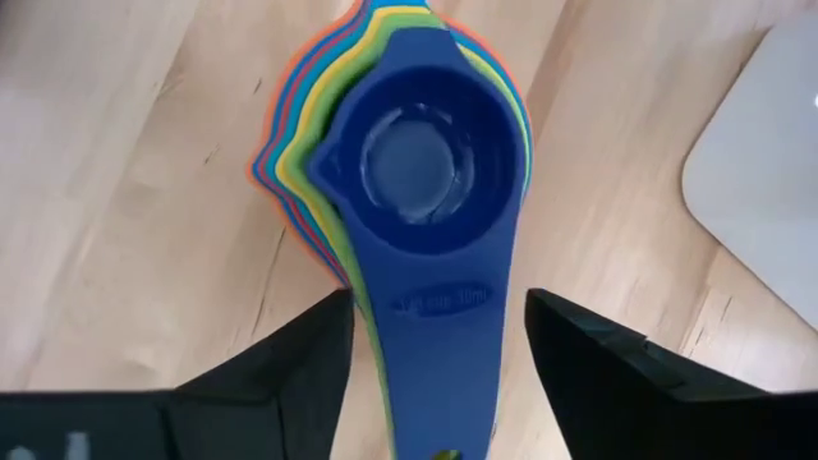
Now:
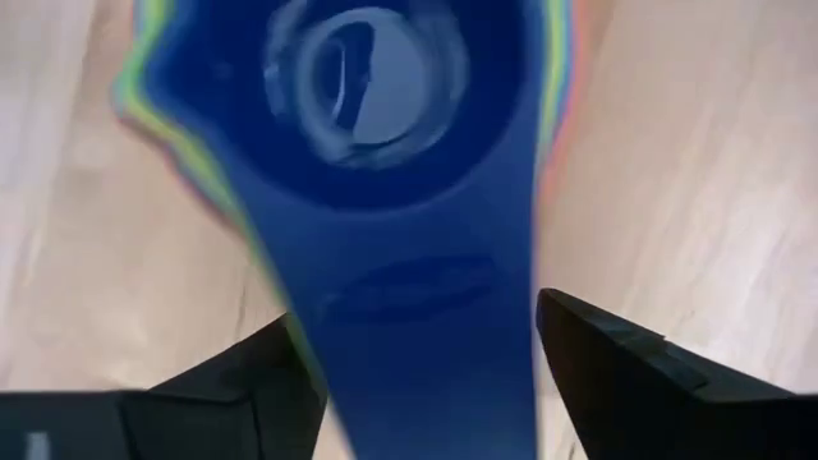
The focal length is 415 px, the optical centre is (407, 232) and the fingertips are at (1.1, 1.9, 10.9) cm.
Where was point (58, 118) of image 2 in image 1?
[125, 143]
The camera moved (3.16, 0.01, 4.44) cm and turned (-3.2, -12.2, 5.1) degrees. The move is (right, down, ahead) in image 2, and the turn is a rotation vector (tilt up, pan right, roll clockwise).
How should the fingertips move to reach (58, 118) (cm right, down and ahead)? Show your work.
Same point in image 1: (125, 143)
Lens distortion: small
Corrected for the turn = (125, 143) rotated by (3.2, 12.2, -5.1) degrees = (230, 149)
Parallax in x = 230 - 58 = 172 px
Pixels from centre = 230 - 407 = -177 px
Depth = (focal length * move right - pixels from centre * move ahead) / parallax = (415 * 3.16 - (-177) * 4.44) / 172 = (1311.4 - (-785.88)) / 172 = 2097.28 / 172 = 12.2 cm
Right of the camera = (x - centre x) * depth / focal length = (58 - 407) * 12.2 / 415 = -10.3 cm
Down from the camera = (y - centre y) * depth / focal length = (118 - 232) * 12.2 / 415 = -3.4 cm
Offset = (right, down, depth) - fingertips = (-10.3, -3.4, 12.2) - (1.1, 1.9, 10.9) = (-11.4, -5.3, 1.3) cm
Between the fingers? no
